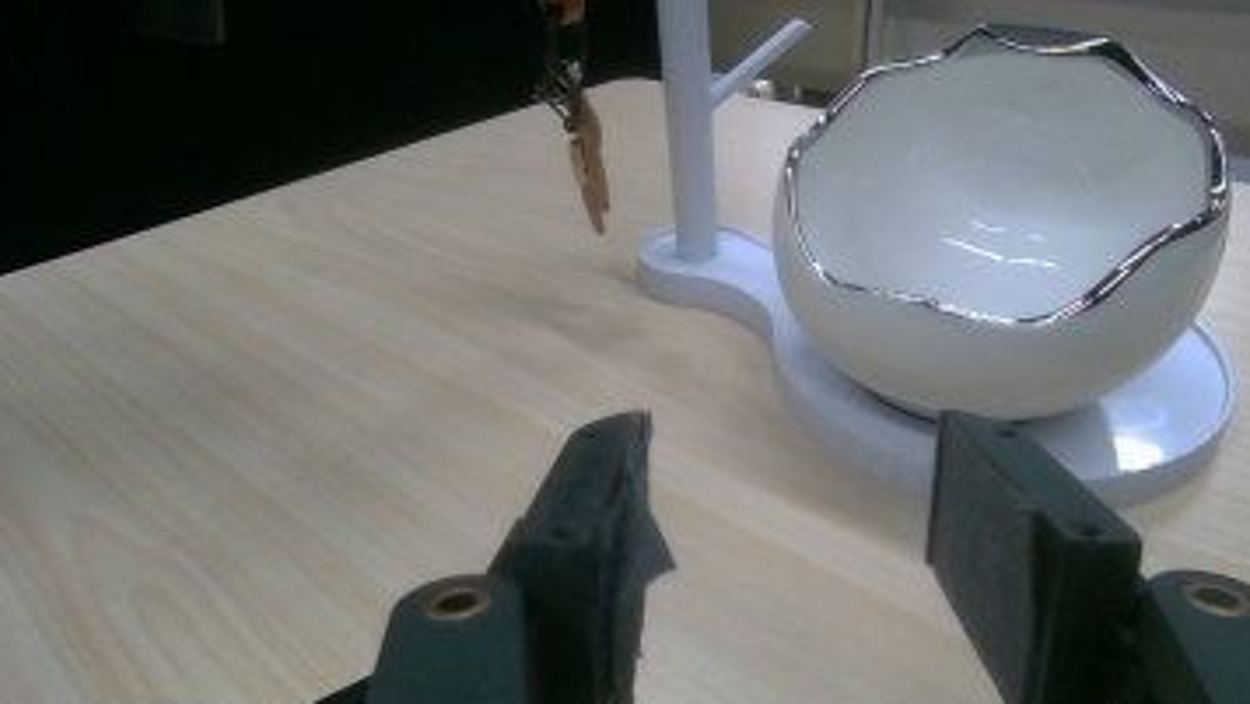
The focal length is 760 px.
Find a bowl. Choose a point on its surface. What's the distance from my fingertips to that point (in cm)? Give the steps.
Where the fingertips would meet: at (783, 464), depth: about 11.2 cm
Bowl: at (1006, 187), depth: about 27.1 cm
Ahead = object depth - fingertip depth = 27.1 - 11.2 = 15.9 cm
Right of the fingertips: about 9.2 cm
Down from the fingertips: about -9.0 cm
Straight-line distance = sqrt(ahead^2 + right^2 + down^2) = sqrt(15.9^2 + 9.2^2 + (-9.0)^2) = 20.5 cm
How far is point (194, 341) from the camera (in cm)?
32.9
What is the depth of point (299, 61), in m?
0.612
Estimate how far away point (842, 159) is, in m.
0.262
